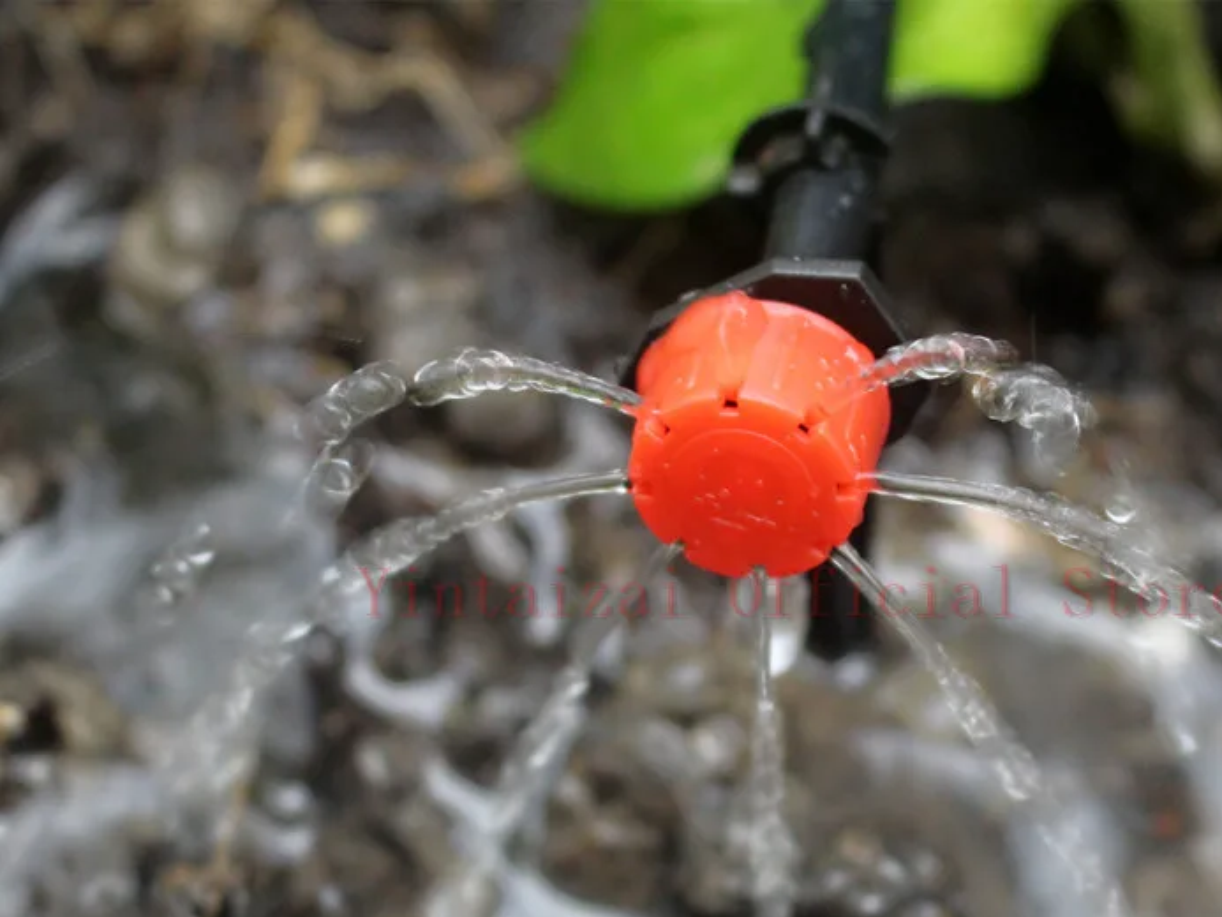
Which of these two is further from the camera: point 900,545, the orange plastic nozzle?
Point 900,545.
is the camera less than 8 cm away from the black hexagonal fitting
No.
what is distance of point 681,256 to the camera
~19.1 cm.
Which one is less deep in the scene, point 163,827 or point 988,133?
Point 163,827.
